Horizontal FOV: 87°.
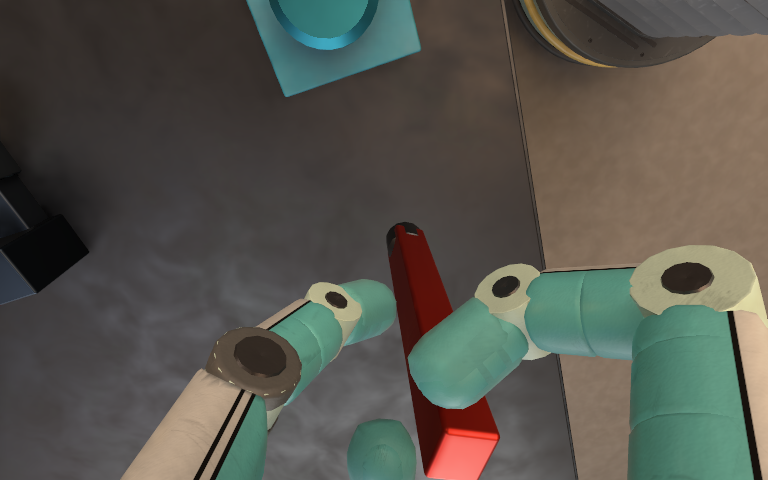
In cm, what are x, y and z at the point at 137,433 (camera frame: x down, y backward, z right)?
(21.9, -45.8, -27.9)

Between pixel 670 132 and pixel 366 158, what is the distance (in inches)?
50.35

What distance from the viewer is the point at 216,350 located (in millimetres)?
76

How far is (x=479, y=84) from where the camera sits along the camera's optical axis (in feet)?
1.054

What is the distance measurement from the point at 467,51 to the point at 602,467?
7.312 ft

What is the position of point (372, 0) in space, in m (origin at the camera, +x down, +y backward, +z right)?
(-0.137, -0.232, -0.007)

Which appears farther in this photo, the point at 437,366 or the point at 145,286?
the point at 145,286

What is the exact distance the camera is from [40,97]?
0.997 feet

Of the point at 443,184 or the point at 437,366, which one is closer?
the point at 437,366

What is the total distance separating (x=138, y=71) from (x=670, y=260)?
1.152 ft

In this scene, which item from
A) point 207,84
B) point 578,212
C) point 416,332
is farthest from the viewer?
point 578,212

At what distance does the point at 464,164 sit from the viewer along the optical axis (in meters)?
0.349

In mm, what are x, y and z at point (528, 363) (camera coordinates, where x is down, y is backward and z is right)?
(138, -453, 161)

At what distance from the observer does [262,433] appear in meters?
0.068

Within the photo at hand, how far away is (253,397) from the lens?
71 millimetres

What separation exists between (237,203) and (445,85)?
199 millimetres

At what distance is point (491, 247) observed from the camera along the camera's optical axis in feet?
1.265

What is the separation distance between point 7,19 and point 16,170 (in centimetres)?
10.9

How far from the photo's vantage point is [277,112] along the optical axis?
320 mm

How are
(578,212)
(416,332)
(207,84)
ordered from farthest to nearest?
(578,212) > (207,84) > (416,332)

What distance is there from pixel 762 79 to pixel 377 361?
4.796ft

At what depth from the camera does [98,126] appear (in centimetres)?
31.5

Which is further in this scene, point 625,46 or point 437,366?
point 625,46
